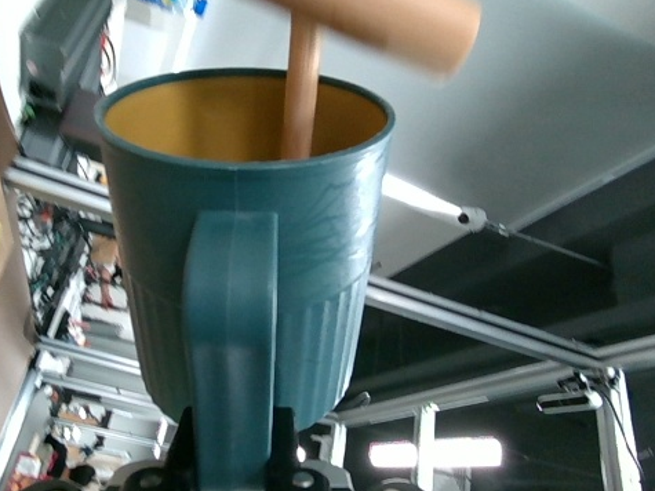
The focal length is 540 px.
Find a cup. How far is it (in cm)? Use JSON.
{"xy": [244, 243], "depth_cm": 10.4}
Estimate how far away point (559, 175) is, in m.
3.340
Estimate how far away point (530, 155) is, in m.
3.208
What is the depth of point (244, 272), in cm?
9.9
